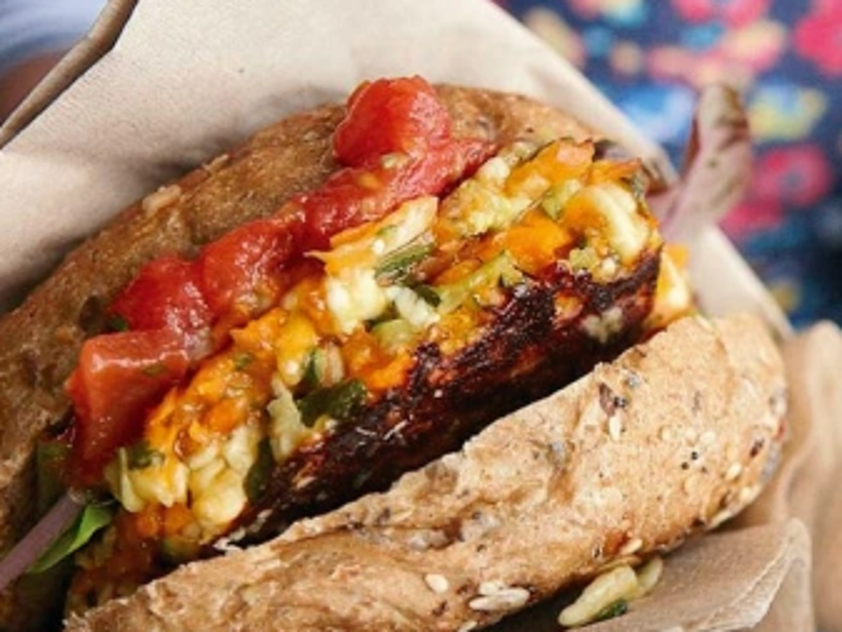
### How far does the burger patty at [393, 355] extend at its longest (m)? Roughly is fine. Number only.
0.09

